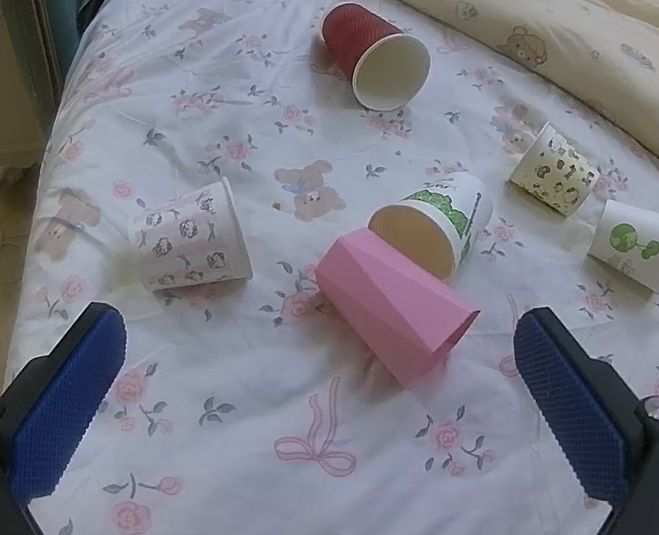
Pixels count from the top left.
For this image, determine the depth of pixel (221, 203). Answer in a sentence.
Pixel (221, 203) sits about 27.8 cm away.
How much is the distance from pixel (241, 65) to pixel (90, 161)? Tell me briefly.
Roughly 20.0 cm in a straight line.
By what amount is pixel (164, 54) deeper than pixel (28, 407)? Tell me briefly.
About 35.9 cm further away.
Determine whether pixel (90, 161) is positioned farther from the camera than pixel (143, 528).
Yes.
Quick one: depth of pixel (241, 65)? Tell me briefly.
Around 44.6 cm.
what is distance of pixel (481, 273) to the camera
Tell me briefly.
About 34.9 cm.
